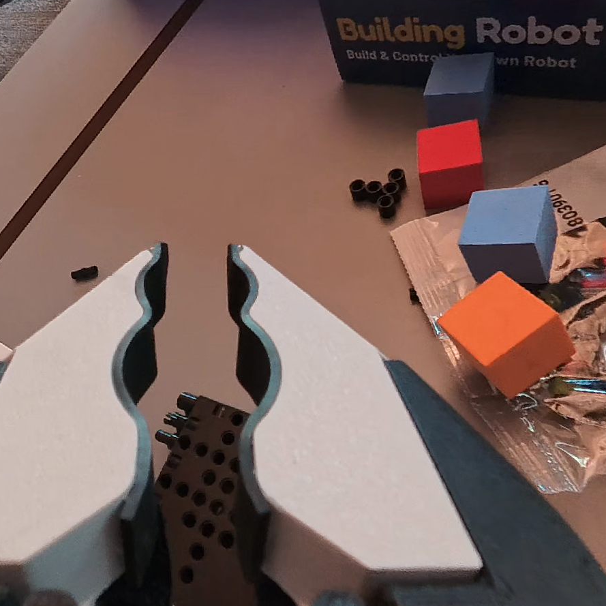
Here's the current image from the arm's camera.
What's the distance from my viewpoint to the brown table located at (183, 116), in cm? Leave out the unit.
35.4
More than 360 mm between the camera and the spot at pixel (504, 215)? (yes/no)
No.
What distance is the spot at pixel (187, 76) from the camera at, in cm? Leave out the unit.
37.5
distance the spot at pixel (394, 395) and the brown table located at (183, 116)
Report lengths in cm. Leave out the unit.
31.1
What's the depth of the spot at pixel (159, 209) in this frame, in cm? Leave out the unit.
31.5
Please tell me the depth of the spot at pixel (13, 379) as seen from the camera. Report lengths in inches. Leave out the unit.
3.2
